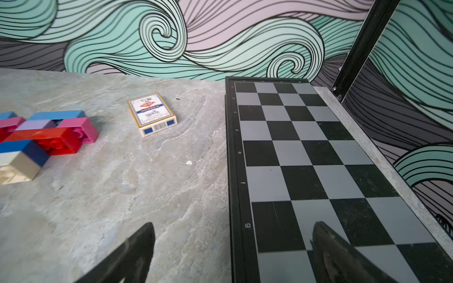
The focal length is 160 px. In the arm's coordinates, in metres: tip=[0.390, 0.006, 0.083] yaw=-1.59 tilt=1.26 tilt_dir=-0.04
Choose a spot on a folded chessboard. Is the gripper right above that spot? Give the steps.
Folded chessboard: at (306, 151)
Spot straight below the gripper: (227, 259)
Gap right in the picture ≈ 0.097 m
Gap up in the picture ≈ 0.102 m
Picture right, in the arm's axes = (cos(yaw), sin(yaw)) = (cos(-1.59), sin(-1.59)) = (-0.019, -1.000)
Picture up, in the arm's axes = (-sin(yaw), cos(yaw)) = (1.000, -0.019)
Move = gap right · picture right + gap up · picture up = 0.097 · (-0.019, -1.000) + 0.102 · (1.000, -0.019) = (0.100, -0.099) m
Goal = tip + move = (0.390, 0.006) + (0.100, -0.099) = (0.490, -0.093) m
Length of the move = √(0.100² + (-0.099)²) = 0.141 m
Lined up (within 0.02 m)? 0.141 ≥ 0.02, so no
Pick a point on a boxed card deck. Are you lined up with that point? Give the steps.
Boxed card deck: at (152, 115)
Spot straight below the gripper: (227, 259)
Gap right in the picture ≈ -0.130 m
Gap up in the picture ≈ 0.181 m
Picture right, in the arm's axes = (cos(yaw), sin(yaw)) = (cos(-1.59), sin(-1.59)) = (-0.019, -1.000)
Picture up, in the arm's axes = (-sin(yaw), cos(yaw)) = (1.000, -0.019)
Move = gap right · picture right + gap up · picture up = -0.130 · (-0.019, -1.000) + 0.181 · (1.000, -0.019) = (0.183, 0.127) m
Goal = tip + move = (0.390, 0.006) + (0.183, 0.127) = (0.573, 0.133) m
Length of the move = √(0.183² + 0.127²) = 0.223 m
Lined up (within 0.02 m)? 0.223 ≥ 0.02, so no
